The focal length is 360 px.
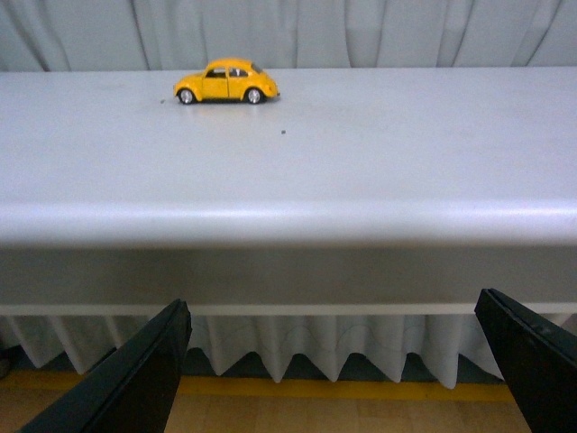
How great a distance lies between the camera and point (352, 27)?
553mm

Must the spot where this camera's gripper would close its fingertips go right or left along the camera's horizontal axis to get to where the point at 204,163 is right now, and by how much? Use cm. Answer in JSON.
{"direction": "left", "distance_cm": 7.7}

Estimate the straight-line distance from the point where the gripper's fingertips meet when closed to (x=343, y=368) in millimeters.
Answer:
876

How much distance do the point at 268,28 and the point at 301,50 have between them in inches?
2.46

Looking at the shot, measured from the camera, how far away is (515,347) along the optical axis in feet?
0.27

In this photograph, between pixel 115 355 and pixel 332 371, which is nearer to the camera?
pixel 115 355

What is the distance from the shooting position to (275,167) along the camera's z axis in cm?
28.9

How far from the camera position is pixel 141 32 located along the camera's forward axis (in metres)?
0.57

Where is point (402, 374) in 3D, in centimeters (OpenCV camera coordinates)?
(28.5, 38.6, 89.4)

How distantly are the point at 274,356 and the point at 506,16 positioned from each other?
788 millimetres

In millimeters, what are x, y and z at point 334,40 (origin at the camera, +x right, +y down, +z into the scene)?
(70, -278, 550)

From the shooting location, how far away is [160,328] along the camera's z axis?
8.4 centimetres

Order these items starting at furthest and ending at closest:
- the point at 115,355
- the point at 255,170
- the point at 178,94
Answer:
the point at 178,94, the point at 255,170, the point at 115,355

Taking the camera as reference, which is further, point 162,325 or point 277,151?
point 277,151

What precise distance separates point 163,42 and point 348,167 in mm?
463

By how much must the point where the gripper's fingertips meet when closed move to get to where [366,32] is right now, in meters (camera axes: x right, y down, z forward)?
(0.115, -0.321, 0.464)

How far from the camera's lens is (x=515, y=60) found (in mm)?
591

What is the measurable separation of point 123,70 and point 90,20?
0.08 meters

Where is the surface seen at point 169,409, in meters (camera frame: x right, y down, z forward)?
(-0.029, 0.046, 0.088)

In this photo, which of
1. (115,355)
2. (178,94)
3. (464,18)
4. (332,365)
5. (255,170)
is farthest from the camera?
(332,365)

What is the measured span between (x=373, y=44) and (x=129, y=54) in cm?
39.8

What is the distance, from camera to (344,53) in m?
0.56

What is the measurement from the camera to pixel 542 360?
0.07 metres

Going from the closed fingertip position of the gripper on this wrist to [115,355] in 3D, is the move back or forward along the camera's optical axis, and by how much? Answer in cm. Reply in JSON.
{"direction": "back", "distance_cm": 2.3}

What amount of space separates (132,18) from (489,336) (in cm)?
64.8

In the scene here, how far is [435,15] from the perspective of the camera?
550 millimetres
